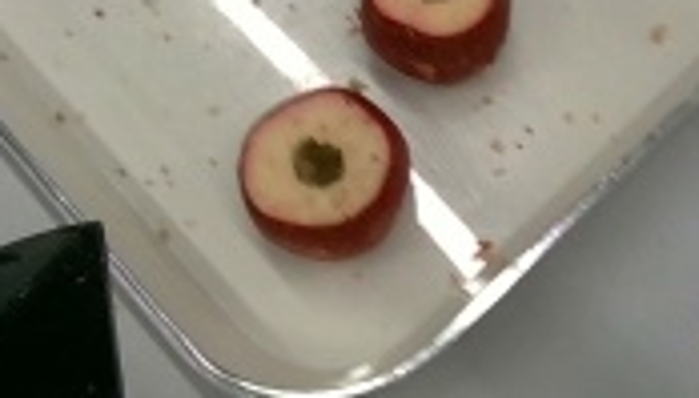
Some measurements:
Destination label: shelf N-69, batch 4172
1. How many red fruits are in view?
Two
2. what is distance of the tray floor seen at (190,10) to the camera
Roughly is fine.
19 centimeters or so.
3. I need to know if the spot at pixel (480,275) is closer than 7.9 centimeters to the camera.
no
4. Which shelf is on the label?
The label gives shelf N-69.
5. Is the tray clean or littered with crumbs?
Littered with crumbs
6. Can you tell how far the spot at pixel (122,255) is from the camera? Roughly is fine.
Its depth is about 16 centimeters.
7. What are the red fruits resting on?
A white tray
